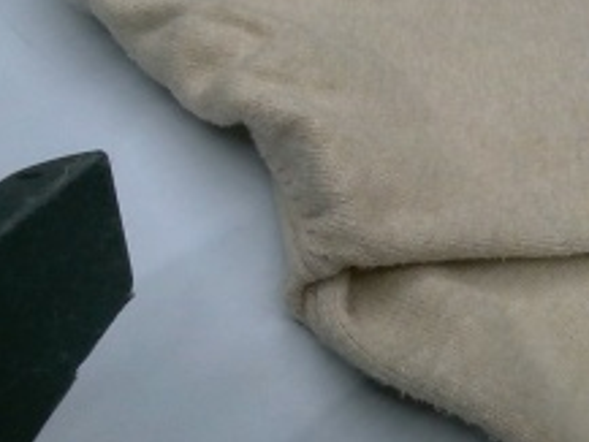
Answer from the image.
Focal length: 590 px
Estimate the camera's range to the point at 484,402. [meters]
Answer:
0.115 m.
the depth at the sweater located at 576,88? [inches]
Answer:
7.3 in.
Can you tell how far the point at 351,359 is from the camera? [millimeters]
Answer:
131 mm.
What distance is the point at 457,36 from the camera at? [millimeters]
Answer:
204 mm.
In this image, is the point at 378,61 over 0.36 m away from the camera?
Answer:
Nope.
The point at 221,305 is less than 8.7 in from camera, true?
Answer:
Yep.
